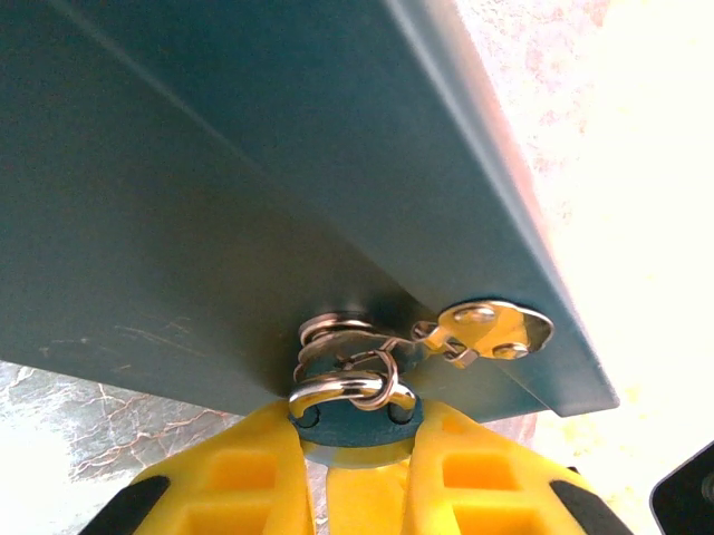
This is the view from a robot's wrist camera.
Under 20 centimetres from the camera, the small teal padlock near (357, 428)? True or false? True
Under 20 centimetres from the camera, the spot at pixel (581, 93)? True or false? False
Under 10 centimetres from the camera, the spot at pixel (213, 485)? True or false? True
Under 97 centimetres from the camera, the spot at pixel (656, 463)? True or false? True
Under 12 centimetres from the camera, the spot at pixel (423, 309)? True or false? True
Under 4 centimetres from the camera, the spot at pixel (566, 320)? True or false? False
